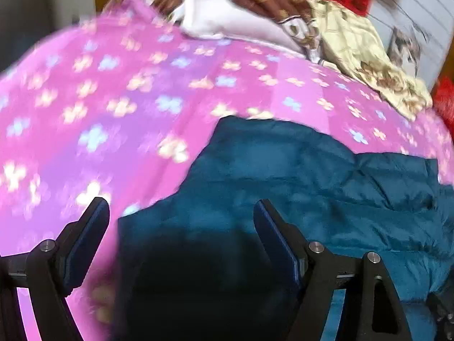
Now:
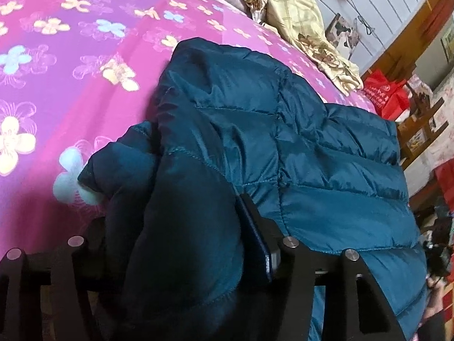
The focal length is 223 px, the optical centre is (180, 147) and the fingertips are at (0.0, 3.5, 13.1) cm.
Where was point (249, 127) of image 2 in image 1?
[263, 193]
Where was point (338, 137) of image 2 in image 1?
[360, 190]
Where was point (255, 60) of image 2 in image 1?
[277, 131]
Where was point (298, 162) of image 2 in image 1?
[304, 222]
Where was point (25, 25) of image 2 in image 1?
[100, 107]
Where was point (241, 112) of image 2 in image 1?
[256, 181]
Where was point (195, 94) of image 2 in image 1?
[217, 169]
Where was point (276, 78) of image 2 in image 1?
[297, 144]
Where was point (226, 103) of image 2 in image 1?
[242, 175]
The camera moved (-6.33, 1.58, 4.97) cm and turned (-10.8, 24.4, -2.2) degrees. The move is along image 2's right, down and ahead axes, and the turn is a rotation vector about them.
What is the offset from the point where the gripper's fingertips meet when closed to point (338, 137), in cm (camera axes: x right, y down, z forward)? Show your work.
Match in image 1: (360, 190)
Lens distortion: large, but it mostly cancels out here
With the camera's turn undone = (360, 190) rotated by (10.8, -24.4, 2.2) degrees = (235, 147)
Disparity in x = 235 - 338 = -103 px
Pixels from centre = 235 - 180 = 55 px
Depth = (focal length * move right - pixels from centre * move ahead) / disparity = (223 * (-6.33) - 55 * 4.97) / (-103) = (-1411.59 - 273.35) / (-103) = -1684.94 / (-103) = 16.4 cm
Right of the camera ~ 14.2 cm
Down from the camera ~ -0.9 cm
From the fingertips = (right, down, depth) - fingertips = (14.2, -0.9, 16.4) - (0.0, 3.5, 13.1) = (14.2, -4.4, 3.3) cm
If I closed now, would that point be between the fingertips? no
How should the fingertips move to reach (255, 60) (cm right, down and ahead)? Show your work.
Match in image 1: (277, 131)
Lens distortion: large, but it mostly cancels out here
With the camera's turn undone = (277, 131) rotated by (10.8, -24.4, 2.2) degrees = (179, 92)
Disparity in x = 179 - 255 = -76 px
Pixels from centre = 179 - 180 = -1 px
Depth = (focal length * move right - pixels from centre * move ahead) / disparity = (223 * (-6.33) - (-1) * 4.97) / (-76) = (-1411.59 - (-4.97)) / (-76) = -1406.62 / (-76) = 18.5 cm
Right of the camera ~ 6.8 cm
Down from the camera ~ -8.0 cm
From the fingertips = (right, down, depth) - fingertips = (6.8, -8.0, 18.5) - (0.0, 3.5, 13.1) = (6.8, -11.5, 5.4) cm
If I closed now, would that point be between the fingertips? no
